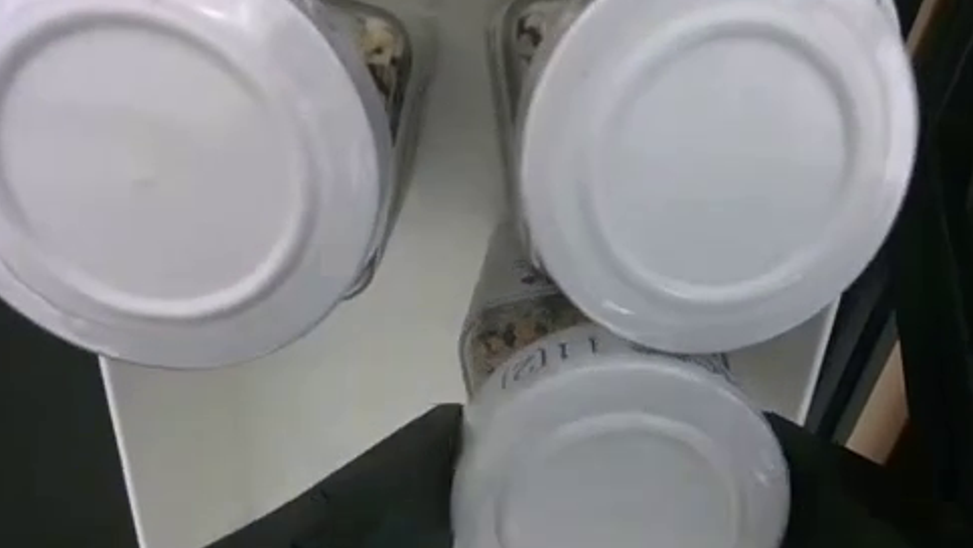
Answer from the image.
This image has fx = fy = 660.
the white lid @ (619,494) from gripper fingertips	23 millimeters
